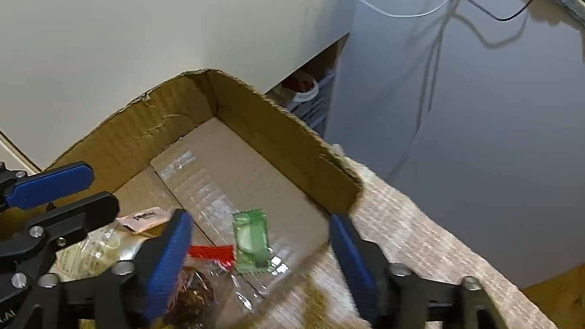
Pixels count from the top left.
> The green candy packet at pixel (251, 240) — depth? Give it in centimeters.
18 centimeters
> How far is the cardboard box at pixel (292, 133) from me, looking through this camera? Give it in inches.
7 inches
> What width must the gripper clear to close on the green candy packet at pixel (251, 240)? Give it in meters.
0.02 meters
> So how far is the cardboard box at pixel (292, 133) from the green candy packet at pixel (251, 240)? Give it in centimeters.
8 centimeters
